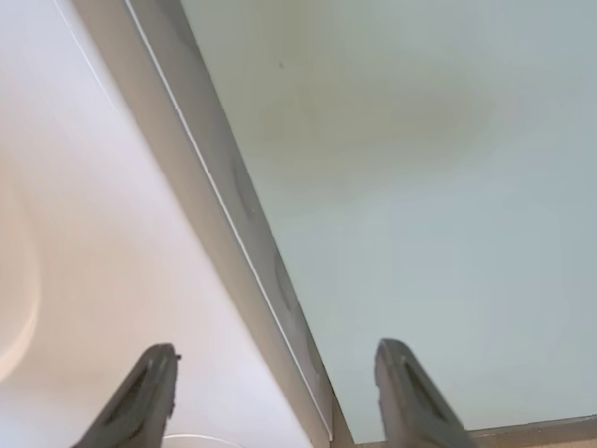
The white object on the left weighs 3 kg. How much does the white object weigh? 3 kg
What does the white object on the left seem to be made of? Smooth plastic or painted metal
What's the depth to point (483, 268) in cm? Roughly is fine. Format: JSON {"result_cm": 28}
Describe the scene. A smooth white object with a rounded shape fills the left side, and a large, flat pale green-blue surface fills the right. A grey strip runs diagonally between them. Two dark gripper fingertips reach in from the bottom edge.
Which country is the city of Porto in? Portugal
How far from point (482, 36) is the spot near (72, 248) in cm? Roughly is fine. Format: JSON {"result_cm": 23}
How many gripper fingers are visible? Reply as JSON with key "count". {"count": 2}
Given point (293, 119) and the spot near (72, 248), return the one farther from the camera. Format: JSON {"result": "spot near (72, 248)"}
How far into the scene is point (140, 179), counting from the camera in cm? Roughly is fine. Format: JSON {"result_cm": 24}
